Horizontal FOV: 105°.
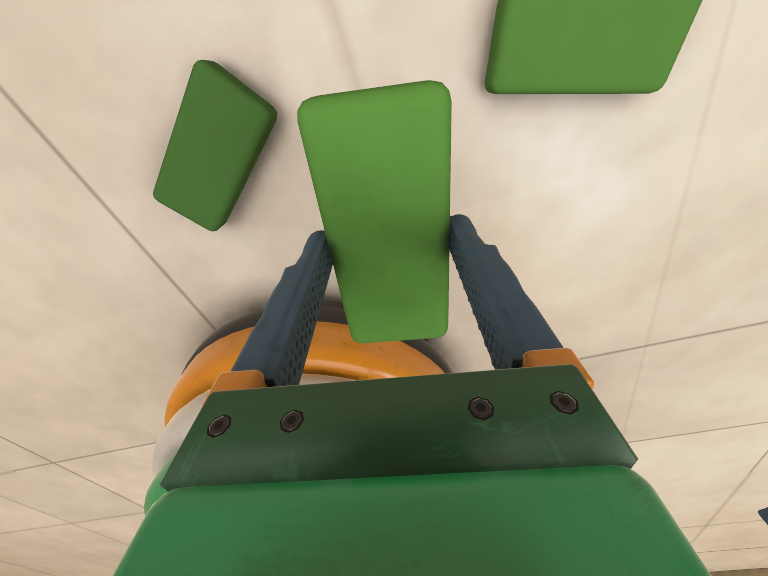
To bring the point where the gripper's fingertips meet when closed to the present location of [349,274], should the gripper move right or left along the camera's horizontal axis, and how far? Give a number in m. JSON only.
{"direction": "left", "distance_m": 0.022}

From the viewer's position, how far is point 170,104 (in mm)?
268

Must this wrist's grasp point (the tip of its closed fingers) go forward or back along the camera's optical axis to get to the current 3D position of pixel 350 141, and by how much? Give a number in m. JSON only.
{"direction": "back", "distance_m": 0.043}

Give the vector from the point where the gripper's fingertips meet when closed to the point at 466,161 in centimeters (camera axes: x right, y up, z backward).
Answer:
(8.0, 9.8, -13.0)

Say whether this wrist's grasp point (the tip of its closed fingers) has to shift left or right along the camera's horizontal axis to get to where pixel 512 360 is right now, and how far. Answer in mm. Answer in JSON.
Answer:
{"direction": "right", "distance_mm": 31}

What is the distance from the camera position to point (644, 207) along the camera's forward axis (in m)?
0.323

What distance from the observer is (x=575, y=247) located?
35.1 cm

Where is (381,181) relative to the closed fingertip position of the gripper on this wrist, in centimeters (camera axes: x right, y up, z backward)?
(-0.4, 1.9, 3.4)

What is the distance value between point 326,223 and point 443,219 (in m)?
0.057

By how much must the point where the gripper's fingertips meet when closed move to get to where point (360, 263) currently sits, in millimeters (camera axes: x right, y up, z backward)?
(-15, -16, 9)

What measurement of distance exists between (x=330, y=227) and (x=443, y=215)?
2.18 inches

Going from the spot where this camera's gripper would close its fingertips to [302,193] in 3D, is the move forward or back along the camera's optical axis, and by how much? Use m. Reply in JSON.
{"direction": "forward", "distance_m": 0.148}

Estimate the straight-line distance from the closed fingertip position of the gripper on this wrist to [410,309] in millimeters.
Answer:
44

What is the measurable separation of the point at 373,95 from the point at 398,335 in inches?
5.05

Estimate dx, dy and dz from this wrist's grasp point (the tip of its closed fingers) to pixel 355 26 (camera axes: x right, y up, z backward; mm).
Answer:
(-26, 182, -71)

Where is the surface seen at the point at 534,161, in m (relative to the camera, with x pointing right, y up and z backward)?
(0.151, 0.127, -0.296)

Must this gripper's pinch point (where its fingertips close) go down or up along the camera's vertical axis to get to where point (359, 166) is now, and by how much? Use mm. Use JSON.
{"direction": "up", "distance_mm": 24}

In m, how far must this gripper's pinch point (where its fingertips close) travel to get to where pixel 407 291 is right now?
0.033

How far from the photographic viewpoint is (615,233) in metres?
0.340

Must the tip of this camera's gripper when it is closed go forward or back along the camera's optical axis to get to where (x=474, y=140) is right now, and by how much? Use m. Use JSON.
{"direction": "forward", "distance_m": 0.119}
